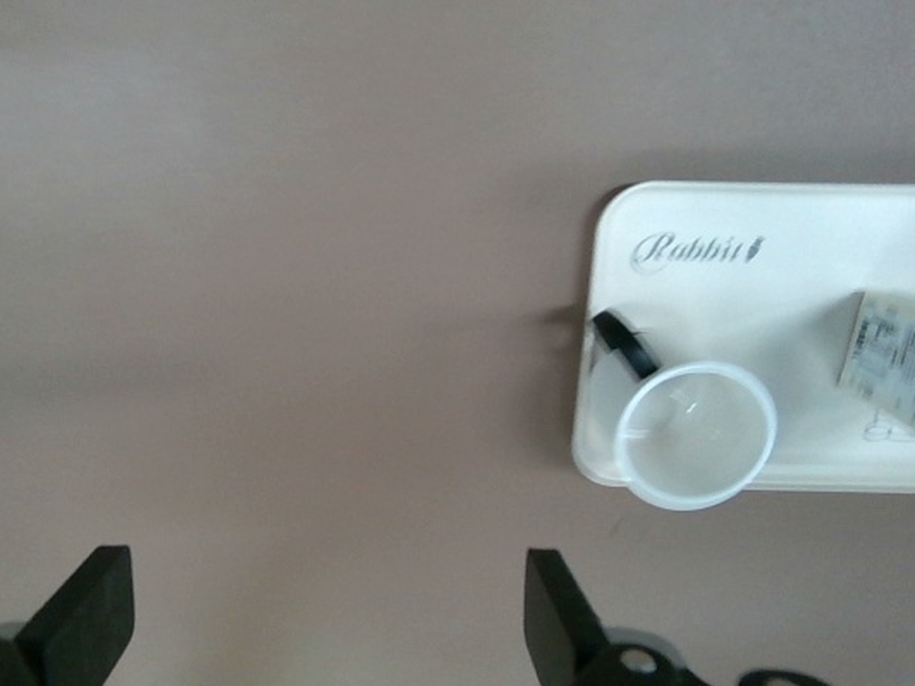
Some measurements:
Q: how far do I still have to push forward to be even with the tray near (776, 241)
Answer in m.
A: 0.295 meters
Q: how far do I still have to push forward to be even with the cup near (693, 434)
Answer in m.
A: 0.309 meters
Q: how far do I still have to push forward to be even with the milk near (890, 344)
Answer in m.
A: 0.268 meters
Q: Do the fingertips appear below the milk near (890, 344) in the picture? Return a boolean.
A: true
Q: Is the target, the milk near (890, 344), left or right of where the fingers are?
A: right
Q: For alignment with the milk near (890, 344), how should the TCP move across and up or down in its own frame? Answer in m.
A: right 0.347 meters and up 0.031 meters
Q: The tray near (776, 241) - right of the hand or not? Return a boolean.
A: true
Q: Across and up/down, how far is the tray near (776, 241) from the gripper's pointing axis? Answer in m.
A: right 0.286 meters and up 0.098 meters
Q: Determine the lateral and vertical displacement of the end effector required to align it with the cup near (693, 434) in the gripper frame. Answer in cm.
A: right 24.2 centimeters and down 3.8 centimeters
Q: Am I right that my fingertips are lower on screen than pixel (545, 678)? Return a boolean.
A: false
